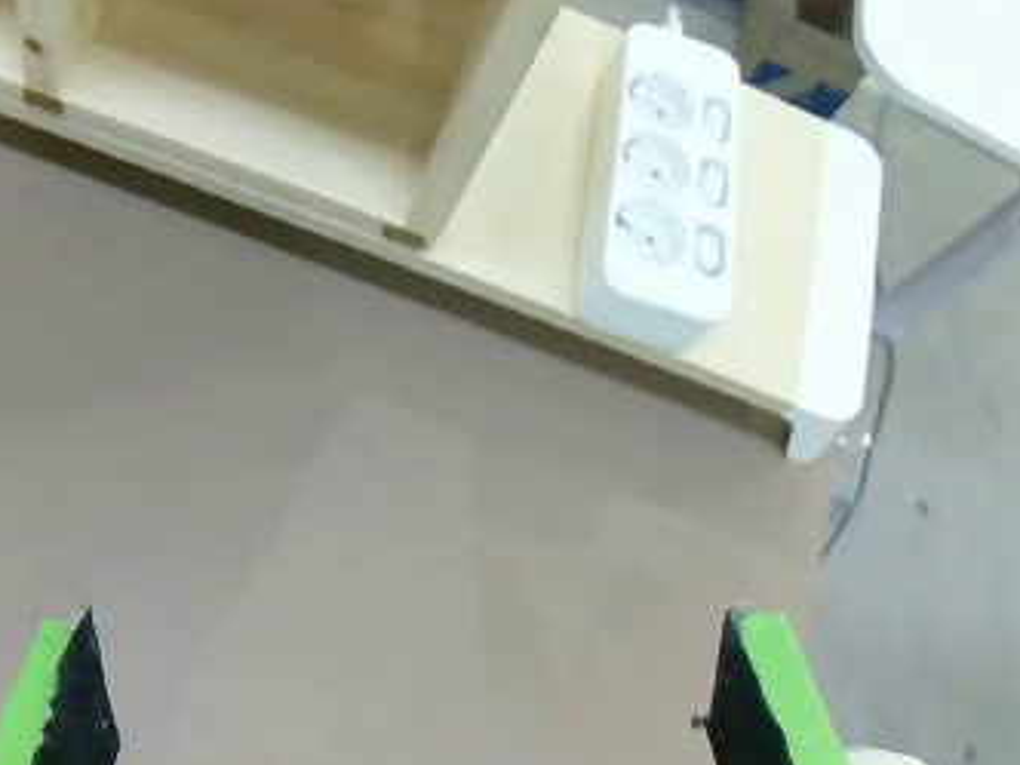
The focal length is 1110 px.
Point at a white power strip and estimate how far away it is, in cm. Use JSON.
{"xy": [655, 250], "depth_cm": 52.4}
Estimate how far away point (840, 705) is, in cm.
148.6
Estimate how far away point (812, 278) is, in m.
0.590
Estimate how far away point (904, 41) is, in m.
0.783
